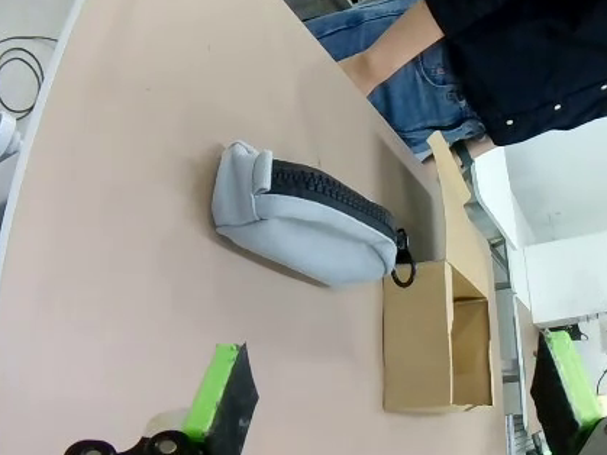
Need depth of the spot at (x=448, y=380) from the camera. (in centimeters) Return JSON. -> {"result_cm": 57.9}
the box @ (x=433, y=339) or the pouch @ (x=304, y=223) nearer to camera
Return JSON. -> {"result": "pouch"}
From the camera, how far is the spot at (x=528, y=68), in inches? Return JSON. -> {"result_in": 29.9}
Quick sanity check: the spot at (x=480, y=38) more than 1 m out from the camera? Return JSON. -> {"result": false}
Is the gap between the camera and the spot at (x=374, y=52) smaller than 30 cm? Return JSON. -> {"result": false}
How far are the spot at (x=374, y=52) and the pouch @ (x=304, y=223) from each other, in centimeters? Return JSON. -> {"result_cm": 46.3}
